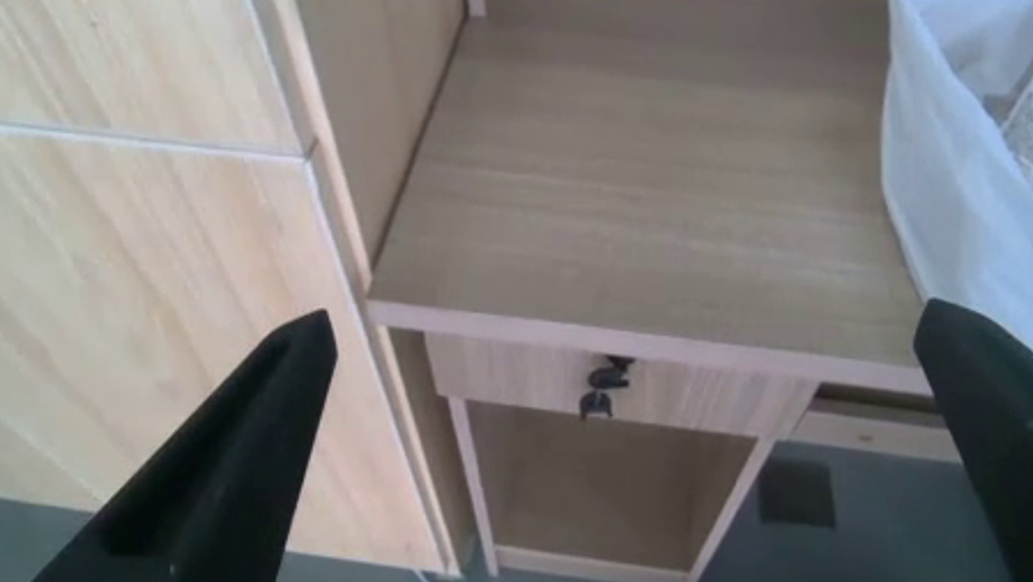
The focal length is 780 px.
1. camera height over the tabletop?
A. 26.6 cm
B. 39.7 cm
B
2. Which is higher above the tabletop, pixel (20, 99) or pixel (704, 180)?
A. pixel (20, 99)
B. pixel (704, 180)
A
